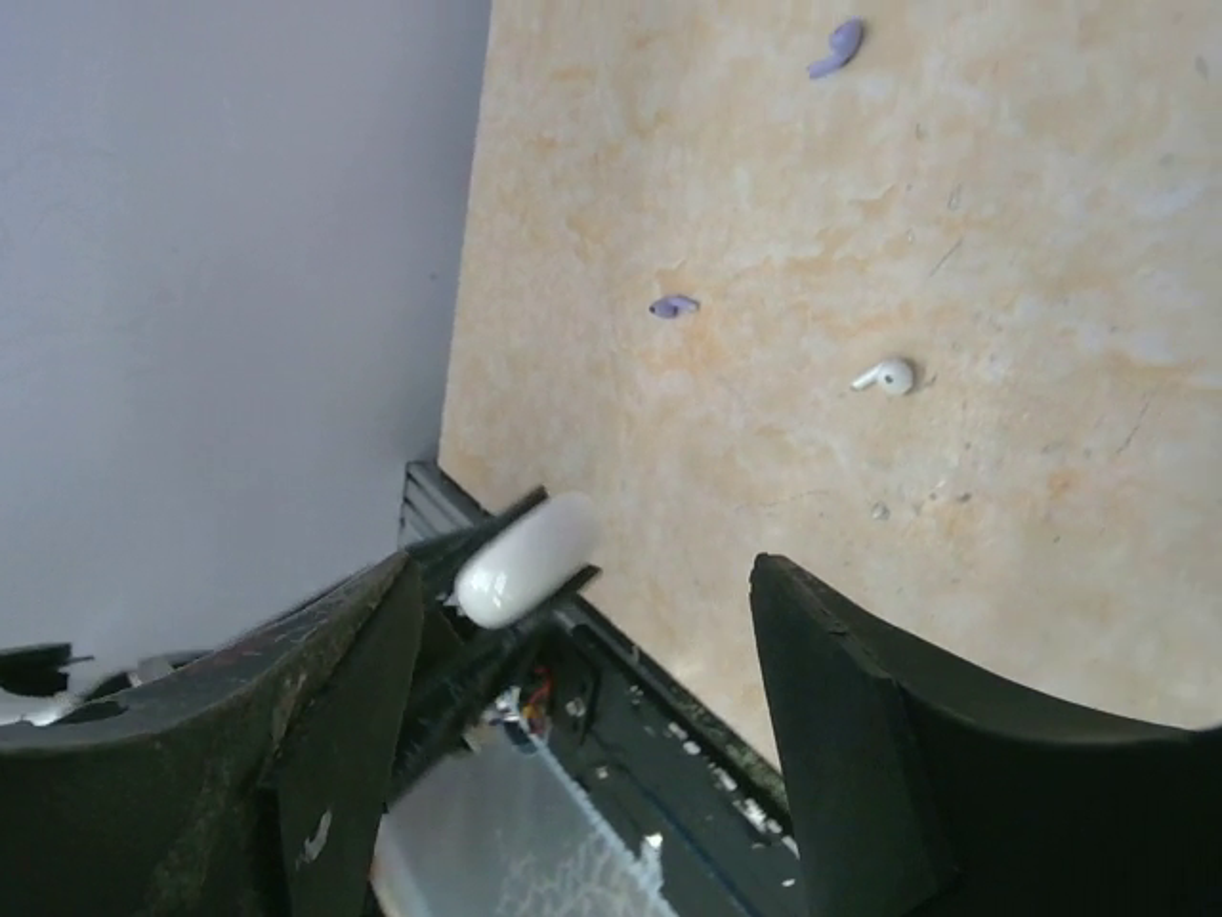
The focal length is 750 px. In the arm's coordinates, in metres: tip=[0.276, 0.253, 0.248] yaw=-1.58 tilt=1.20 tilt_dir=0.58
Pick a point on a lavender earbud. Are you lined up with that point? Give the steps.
Lavender earbud: at (846, 39)
Going straight down, the gripper lands at: (1091, 525)
Gap right in the image ~ -0.099 m
Gap up in the image ~ 0.231 m
Image right, in the arm's axes = (cos(yaw), sin(yaw)) = (cos(-1.58), sin(-1.58)) = (-0.009, -1.000)
Image up, in the arm's axes = (-sin(yaw), cos(yaw)) = (1.000, -0.009)
Move = gap right * image right + gap up * image up = -0.099 * (-0.009, -1.000) + 0.231 * (1.000, -0.009) = (0.232, 0.097) m
Target = tip + move = (0.276, 0.253) + (0.232, 0.097) = (0.508, 0.350) m
Length of the move = sqrt(0.232**2 + 0.097**2) = 0.251 m
Lined up (within 0.02 m)? 0.251 >= 0.02, so no
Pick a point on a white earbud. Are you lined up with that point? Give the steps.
White earbud: at (892, 373)
Going straight down, the gripper lands at: (1091, 525)
Gap right in the image ~ -0.079 m
Gap up in the image ~ 0.066 m
Image right, in the arm's axes = (cos(yaw), sin(yaw)) = (cos(-1.58), sin(-1.58)) = (-0.009, -1.000)
Image up, in the arm's axes = (-sin(yaw), cos(yaw)) = (1.000, -0.009)
Move = gap right * image right + gap up * image up = -0.079 * (-0.009, -1.000) + 0.066 * (1.000, -0.009) = (0.067, 0.078) m
Target = tip + move = (0.276, 0.253) + (0.067, 0.078) = (0.343, 0.331) m
Length of the move = sqrt(0.067**2 + 0.078**2) = 0.103 m
Lined up (within 0.02 m)? 0.103 >= 0.02, so no
